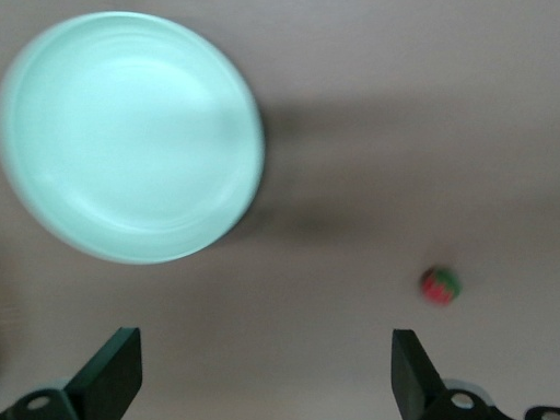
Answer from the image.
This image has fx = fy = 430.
- Toward the plate at column 132, row 135: must the mid-table strawberry at column 440, row 286 shift left or right in the frame?
- Left.
- Considering only the image's vertical axis, to reach the plate at column 132, row 135, which way does the mid-table strawberry at column 440, row 286 need to move?
- Up.
- Moving 30 cm along the pointing direction, do the gripper's fingertips overshoot the mid-table strawberry at column 440, row 286?
- Yes.
